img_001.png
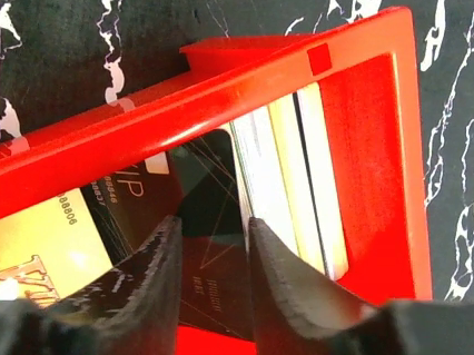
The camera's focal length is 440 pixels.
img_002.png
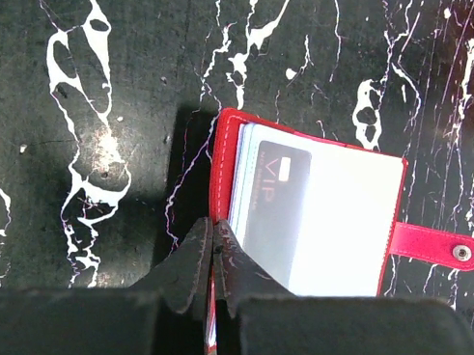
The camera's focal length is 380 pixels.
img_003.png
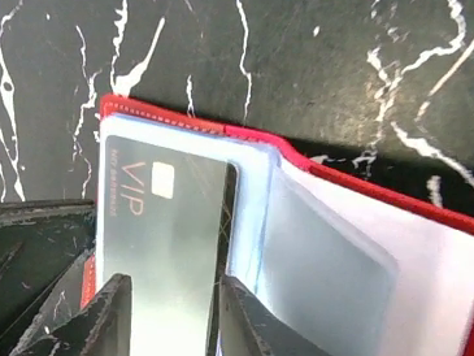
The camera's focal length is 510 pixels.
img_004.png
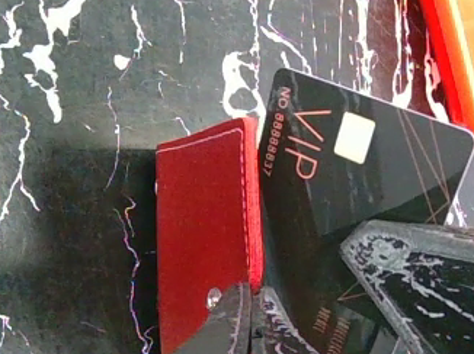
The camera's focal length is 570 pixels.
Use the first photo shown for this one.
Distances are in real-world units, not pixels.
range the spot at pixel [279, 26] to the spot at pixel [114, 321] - 0.161 metres
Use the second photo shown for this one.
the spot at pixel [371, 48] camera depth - 0.225 metres
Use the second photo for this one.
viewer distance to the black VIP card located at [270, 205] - 0.180 metres
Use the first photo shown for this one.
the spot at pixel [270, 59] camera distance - 0.104 metres
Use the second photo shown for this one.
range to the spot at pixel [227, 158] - 0.156 metres
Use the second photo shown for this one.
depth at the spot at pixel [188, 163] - 0.175 metres
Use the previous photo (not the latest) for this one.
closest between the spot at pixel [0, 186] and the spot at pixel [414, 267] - The spot at pixel [414, 267]
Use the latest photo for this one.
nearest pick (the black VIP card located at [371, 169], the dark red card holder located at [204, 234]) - The black VIP card
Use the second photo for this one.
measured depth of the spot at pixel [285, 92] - 0.198 metres
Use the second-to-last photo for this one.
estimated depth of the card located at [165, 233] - 0.173 metres
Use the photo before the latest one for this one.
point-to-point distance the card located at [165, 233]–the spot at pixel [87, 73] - 0.074 metres
